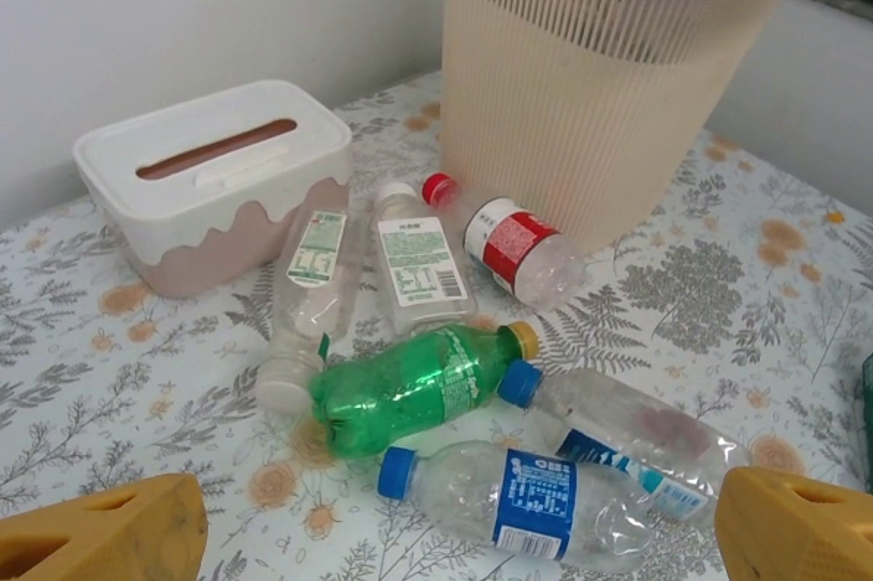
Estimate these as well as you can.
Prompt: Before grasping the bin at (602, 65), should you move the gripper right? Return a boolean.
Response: true

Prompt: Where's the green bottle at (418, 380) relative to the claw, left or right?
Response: left

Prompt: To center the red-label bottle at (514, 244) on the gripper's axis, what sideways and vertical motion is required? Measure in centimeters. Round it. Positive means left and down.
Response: (-4, +9)

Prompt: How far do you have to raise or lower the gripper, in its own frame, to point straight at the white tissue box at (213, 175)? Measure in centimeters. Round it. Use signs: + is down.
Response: +4

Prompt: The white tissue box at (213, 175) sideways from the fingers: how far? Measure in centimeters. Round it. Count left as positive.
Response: +18

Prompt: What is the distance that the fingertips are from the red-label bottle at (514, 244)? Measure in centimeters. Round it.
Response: 36

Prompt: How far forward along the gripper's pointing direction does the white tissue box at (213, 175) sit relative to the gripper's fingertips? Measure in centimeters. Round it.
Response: 35

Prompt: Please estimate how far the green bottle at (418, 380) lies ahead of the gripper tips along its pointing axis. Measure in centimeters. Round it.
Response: 23

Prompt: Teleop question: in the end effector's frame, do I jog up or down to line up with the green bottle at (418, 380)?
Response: down

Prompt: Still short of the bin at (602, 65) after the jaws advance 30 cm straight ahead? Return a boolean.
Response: true

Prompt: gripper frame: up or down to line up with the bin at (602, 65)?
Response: up

